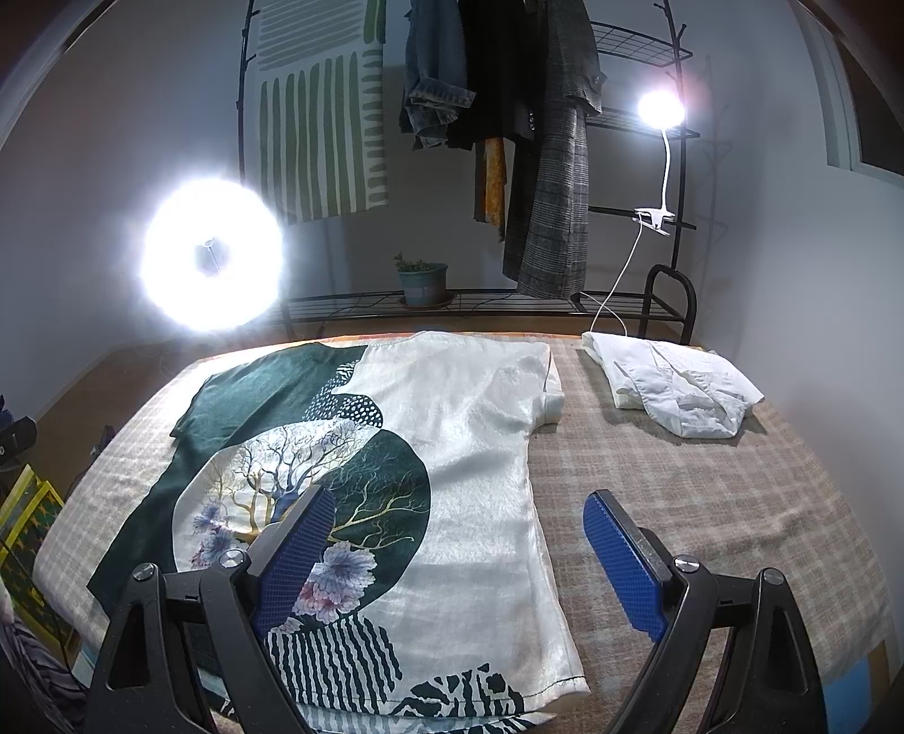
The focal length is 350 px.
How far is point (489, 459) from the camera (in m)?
0.34
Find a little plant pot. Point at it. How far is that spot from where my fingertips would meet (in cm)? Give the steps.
Where the fingertips would meet: at (458, 483), depth ≈ 12.9 cm
Little plant pot: at (425, 286), depth ≈ 100.7 cm
Ahead = object depth − fingertip depth = 100.7 − 12.9 = 87.8 cm
Right of the fingertips ≈ -9.3 cm
Down from the fingertips ≈ -34.0 cm
Distance = √(ahead² + right² + down²) = √(87.8² + (-9.3)² + (-34.0)²) = 94.6 cm
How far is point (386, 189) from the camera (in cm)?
90.2
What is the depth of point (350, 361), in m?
0.55
